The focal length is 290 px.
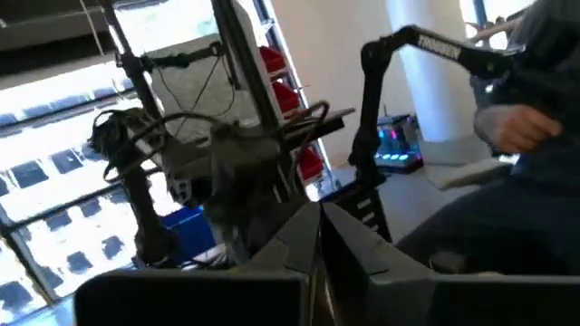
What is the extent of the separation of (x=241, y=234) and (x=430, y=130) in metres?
3.262

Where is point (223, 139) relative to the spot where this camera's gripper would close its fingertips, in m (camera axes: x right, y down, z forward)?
(-0.083, -0.047, 0.199)

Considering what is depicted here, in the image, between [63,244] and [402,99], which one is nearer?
[63,244]

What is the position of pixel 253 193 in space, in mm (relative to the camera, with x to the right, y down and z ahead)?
(-40, 28, 298)

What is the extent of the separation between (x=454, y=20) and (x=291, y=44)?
1.427 m

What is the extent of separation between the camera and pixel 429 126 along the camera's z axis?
312.9cm

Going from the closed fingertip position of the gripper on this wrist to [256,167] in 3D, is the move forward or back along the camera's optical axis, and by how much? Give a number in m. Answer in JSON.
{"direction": "forward", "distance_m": 0.181}

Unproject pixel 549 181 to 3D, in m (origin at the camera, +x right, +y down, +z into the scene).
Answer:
(0.568, 0.035, 0.641)

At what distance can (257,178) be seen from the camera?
293mm

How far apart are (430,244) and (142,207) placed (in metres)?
0.664

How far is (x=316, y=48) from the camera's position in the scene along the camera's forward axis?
282.3 centimetres

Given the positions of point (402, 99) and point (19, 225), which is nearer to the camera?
point (19, 225)

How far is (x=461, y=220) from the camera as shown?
71.4 cm

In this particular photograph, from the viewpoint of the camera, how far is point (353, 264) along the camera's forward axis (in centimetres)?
6.5

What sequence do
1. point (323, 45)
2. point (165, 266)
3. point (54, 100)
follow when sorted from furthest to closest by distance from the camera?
point (323, 45), point (54, 100), point (165, 266)

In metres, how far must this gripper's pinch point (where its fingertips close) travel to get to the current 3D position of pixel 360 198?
0.789

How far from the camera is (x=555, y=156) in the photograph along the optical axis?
24.96 inches

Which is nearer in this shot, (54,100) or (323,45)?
(54,100)

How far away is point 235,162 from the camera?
0.283m

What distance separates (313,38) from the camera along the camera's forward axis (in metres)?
2.807

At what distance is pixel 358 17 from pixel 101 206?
290.6 cm

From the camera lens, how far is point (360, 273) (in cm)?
6.1

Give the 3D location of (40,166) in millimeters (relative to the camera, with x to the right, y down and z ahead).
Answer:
(-2030, 3, 2333)

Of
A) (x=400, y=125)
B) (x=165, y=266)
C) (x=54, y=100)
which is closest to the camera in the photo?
(x=165, y=266)

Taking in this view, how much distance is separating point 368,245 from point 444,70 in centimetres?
324.1

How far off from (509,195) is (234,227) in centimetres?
70.2

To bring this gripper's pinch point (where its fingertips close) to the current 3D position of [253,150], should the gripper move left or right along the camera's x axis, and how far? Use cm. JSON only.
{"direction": "left", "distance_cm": 5.1}
